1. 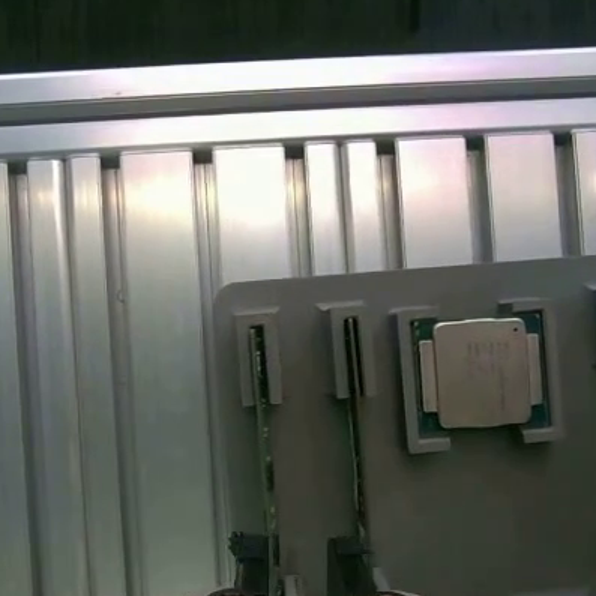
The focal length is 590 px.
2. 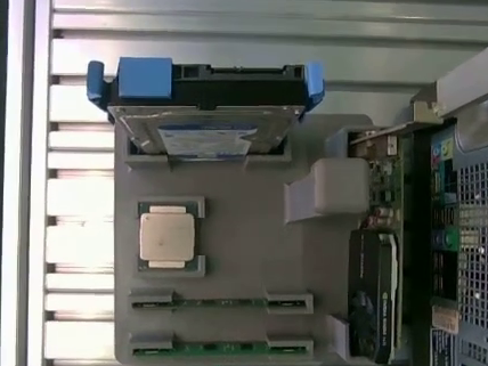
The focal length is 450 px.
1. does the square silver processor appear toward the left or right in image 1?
right
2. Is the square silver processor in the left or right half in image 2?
left
